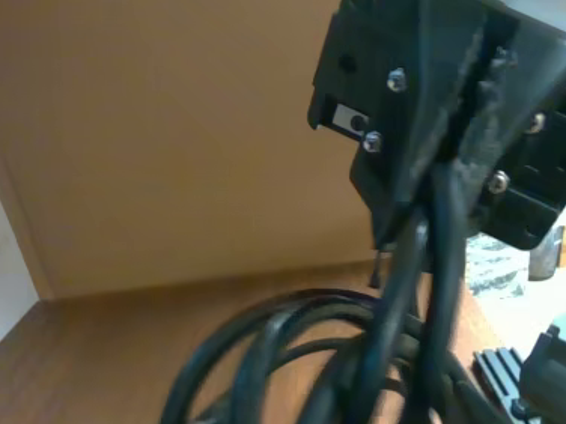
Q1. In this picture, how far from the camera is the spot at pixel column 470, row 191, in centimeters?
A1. around 10.4 centimeters

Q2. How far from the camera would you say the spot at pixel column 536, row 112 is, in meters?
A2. around 0.120 meters

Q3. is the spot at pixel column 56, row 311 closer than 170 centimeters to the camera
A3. yes

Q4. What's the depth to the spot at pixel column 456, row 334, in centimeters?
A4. around 70.4 centimeters

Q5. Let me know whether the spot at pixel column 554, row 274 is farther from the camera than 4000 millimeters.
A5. no

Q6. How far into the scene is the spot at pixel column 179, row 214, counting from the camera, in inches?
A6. around 37.7 inches

